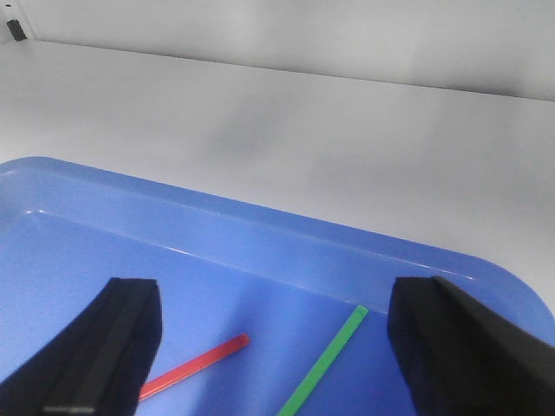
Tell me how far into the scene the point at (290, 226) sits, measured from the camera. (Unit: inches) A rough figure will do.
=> approx. 8 in
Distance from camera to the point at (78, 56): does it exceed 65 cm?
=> no
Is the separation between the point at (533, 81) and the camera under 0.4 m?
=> yes
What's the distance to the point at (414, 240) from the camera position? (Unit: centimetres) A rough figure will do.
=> approx. 24 cm
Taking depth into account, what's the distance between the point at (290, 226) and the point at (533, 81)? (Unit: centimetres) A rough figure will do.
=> approx. 23 cm
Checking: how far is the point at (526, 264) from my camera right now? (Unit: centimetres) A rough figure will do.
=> approx. 22 cm
